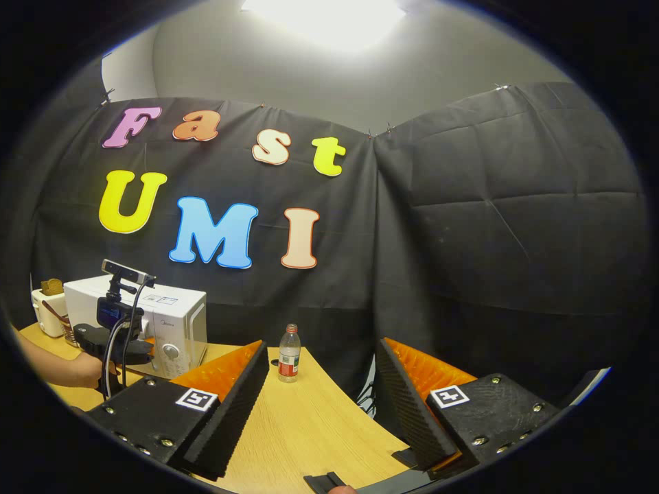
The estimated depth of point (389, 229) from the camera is 0.857 m.
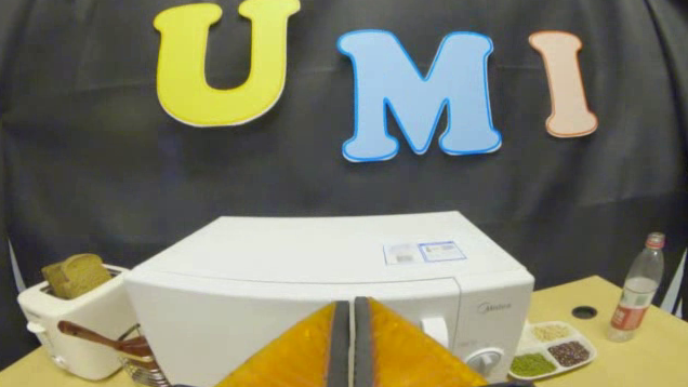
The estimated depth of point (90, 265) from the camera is 0.480 m.
